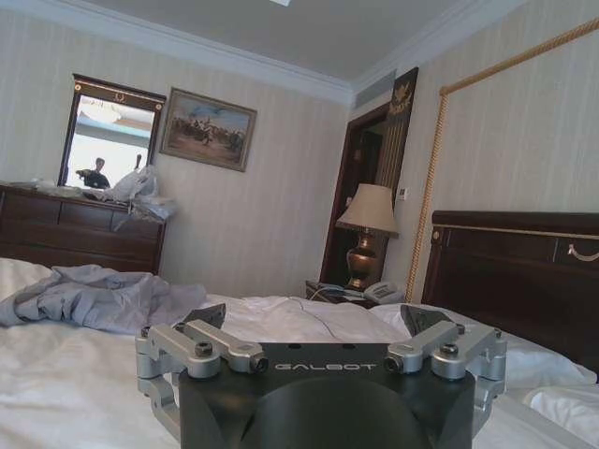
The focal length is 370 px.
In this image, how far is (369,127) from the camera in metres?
3.415

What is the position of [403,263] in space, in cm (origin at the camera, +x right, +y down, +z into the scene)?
(69.7, 23.1, 234.6)

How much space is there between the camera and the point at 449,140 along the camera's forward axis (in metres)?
2.131

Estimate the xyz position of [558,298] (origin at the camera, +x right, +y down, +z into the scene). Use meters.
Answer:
(0.958, 0.261, 1.323)

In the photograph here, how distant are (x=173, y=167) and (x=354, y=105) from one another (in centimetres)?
179.4

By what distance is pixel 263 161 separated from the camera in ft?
11.321

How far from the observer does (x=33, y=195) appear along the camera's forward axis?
8.442 feet

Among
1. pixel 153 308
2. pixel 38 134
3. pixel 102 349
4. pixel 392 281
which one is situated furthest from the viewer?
pixel 38 134

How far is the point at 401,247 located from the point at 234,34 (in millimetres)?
2205

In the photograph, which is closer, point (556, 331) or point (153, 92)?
point (556, 331)

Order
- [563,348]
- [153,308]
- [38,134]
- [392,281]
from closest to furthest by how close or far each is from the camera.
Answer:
[153,308], [563,348], [392,281], [38,134]

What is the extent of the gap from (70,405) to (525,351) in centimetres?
127.1

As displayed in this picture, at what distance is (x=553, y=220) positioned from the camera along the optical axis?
137.8 centimetres

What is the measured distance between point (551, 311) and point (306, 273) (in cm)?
242.3

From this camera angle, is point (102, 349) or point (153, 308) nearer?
point (102, 349)

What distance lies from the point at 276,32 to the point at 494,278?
2416 millimetres

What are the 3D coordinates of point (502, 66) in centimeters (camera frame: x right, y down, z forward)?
(104.8, -81.2, 184.0)

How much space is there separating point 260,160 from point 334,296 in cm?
173.8

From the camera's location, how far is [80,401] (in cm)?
59.6

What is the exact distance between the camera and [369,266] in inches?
93.82

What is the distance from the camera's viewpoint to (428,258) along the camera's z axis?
2.125m

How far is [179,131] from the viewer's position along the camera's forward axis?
10.570ft

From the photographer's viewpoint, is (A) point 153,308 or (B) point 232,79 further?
(B) point 232,79
